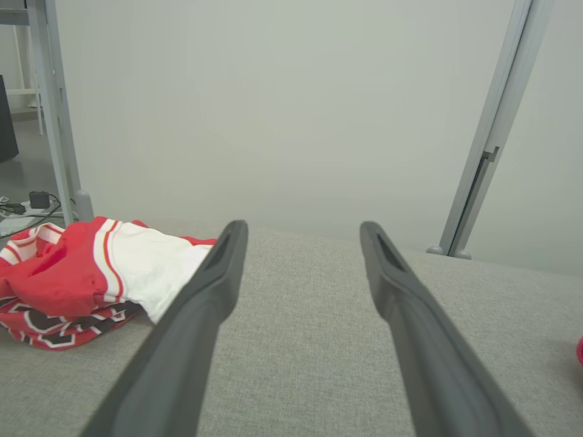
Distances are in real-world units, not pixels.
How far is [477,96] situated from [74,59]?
90.9 cm

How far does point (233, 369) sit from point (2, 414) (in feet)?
0.503

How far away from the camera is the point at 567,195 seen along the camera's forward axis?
61.2 centimetres

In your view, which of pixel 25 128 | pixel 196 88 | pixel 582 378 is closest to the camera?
pixel 582 378

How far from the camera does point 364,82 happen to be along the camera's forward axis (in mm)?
608

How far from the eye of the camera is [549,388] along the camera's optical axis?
0.750 ft

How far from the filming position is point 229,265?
3.38 inches

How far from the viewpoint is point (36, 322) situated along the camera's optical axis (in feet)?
0.775

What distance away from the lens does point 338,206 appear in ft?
2.392

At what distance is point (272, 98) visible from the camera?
65.7cm

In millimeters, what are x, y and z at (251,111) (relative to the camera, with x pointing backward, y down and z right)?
(-676, -244, -89)

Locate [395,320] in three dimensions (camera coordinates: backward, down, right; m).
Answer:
(-0.073, 0.026, 0.026)

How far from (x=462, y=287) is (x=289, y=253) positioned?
0.225 meters

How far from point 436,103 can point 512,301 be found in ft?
1.424

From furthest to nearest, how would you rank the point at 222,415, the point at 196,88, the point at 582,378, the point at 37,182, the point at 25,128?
the point at 25,128 → the point at 37,182 → the point at 196,88 → the point at 582,378 → the point at 222,415

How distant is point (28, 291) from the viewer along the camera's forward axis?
21.7 cm

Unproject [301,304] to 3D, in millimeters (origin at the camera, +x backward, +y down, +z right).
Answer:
(-309, 89, 11)

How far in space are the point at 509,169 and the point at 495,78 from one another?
0.653ft

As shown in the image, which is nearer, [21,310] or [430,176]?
[21,310]

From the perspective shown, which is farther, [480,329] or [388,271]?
[480,329]

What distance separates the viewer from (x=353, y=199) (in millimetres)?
714

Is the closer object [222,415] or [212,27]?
[222,415]

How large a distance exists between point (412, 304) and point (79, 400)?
251mm
